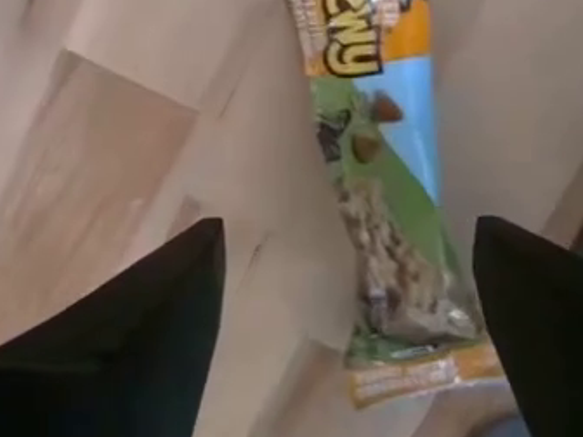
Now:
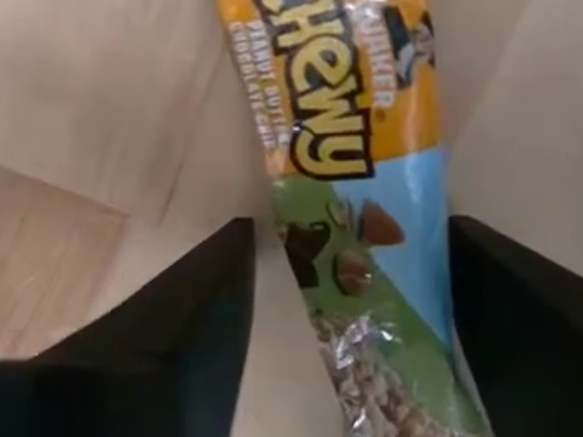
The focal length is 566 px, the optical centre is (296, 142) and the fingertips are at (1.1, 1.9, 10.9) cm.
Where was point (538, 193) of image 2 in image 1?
[507, 114]
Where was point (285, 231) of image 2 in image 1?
[318, 120]
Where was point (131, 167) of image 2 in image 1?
[202, 75]
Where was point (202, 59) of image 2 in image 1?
out of view
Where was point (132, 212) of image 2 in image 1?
[201, 109]
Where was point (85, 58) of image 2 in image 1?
out of view
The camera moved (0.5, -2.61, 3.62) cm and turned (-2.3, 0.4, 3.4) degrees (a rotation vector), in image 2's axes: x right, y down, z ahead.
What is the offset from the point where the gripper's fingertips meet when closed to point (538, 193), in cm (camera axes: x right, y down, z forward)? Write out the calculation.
Match in image 1: (507, 114)
Lens distortion: small
Without the rotation = (507, 114) rotated by (2.3, -0.4, -3.4) degrees = (500, 79)
Disparity in y = 79 - 193 = -114 px
Pixels from centre = 79 - 142 = -63 px
Depth = (focal length * move down - pixels from centre * move ahead) / disparity = (566 * (-2.61) - (-63) * 3.62) / (-114) = (-1477.26 - (-228.06)) / (-114) = -1249.2 / (-114) = 11.0 cm
Right of the camera = (x - centre x) * depth / focal length = (538 - 296) * 11.0 / 566 = 4.7 cm
Down from the camera = (y - centre y) * depth / focal length = (193 - 142) * 11.0 / 566 = 1.0 cm
From the fingertips = (right, down, depth) - fingertips = (4.7, 1.0, 11.0) - (1.1, 1.9, 10.9) = (3.6, -0.9, 0.1) cm
Between the fingers? maybe
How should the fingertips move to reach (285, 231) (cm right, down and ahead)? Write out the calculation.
Match in image 1: (318, 120)
Lens distortion: small
Without the rotation = (318, 120) rotated by (2.3, -0.4, -3.4) degrees = (312, 96)
Disparity in y = 96 - 231 = -135 px
Pixels from centre = 96 - 142 = -46 px
Depth = (focal length * move down - pixels from centre * move ahead) / disparity = (566 * (-2.61) - (-46) * 3.62) / (-135) = (-1477.26 - (-166.52)) / (-135) = -1310.74 / (-135) = 9.7 cm
Right of the camera = (x - centre x) * depth / focal length = (285 - 296) * 9.7 / 566 = -0.2 cm
Down from the camera = (y - centre y) * depth / focal length = (231 - 142) * 9.7 / 566 = 1.5 cm
From the fingertips = (right, down, depth) - fingertips = (-0.2, 1.5, 9.7) - (1.1, 1.9, 10.9) = (-1.3, -0.4, -1.2) cm
Between the fingers? yes
